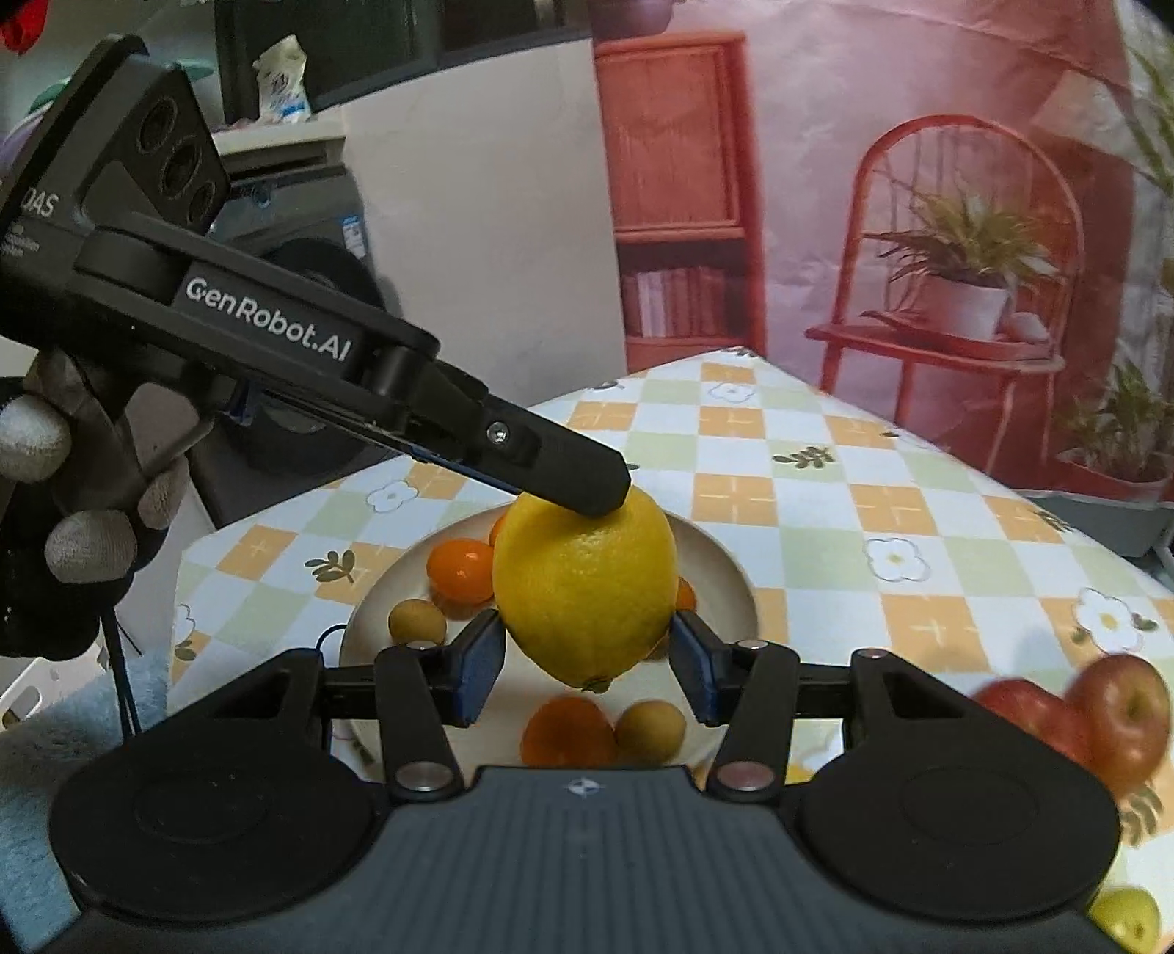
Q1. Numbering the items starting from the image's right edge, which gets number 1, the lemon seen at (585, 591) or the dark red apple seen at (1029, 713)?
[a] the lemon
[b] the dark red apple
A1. b

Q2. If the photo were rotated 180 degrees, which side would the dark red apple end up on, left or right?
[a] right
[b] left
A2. b

